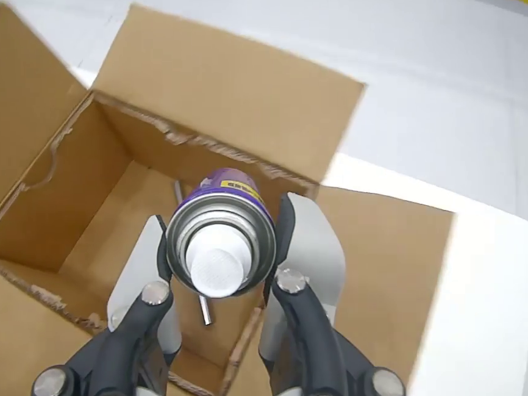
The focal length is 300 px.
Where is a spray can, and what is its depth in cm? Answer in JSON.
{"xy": [223, 210], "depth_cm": 10.7}
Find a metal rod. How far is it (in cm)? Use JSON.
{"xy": [177, 185], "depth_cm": 47.7}
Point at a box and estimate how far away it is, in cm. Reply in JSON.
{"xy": [47, 172], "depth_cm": 36.0}
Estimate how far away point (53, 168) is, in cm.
36.4
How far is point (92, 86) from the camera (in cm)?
36.7
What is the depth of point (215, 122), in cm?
33.1
